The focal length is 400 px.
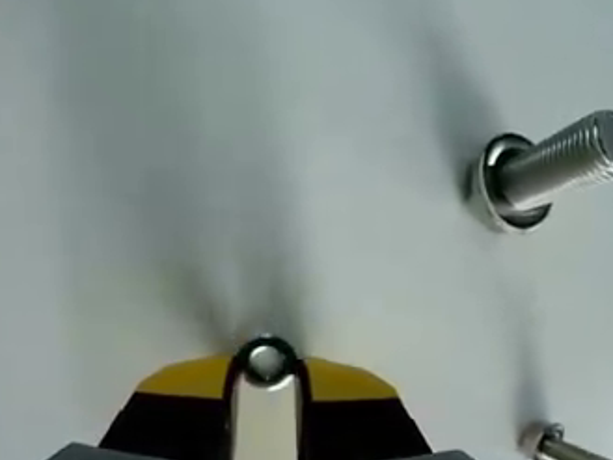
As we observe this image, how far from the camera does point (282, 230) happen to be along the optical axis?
0.131 m

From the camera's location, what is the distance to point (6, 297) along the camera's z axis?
0.115 meters

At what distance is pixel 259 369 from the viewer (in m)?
0.123

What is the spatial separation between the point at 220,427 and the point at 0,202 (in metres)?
0.121

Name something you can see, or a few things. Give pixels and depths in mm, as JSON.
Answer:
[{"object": "small metal washer", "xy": [267, 364], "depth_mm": 123}]

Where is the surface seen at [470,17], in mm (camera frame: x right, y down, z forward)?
(80, -95, 154)

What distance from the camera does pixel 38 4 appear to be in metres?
0.131

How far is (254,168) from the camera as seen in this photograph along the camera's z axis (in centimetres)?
13.2

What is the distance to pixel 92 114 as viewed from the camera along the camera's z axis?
128mm

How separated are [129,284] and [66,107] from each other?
0.074 meters

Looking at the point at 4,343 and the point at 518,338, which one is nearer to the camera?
the point at 4,343

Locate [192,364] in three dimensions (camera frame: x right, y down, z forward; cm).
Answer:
(-2.8, 3.5, 9.5)

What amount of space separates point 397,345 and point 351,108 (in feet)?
0.280

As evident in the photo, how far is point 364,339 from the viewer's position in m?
0.130

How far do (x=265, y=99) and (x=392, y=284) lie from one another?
79mm

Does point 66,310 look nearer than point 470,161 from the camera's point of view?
Yes

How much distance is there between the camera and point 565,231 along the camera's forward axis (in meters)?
0.145
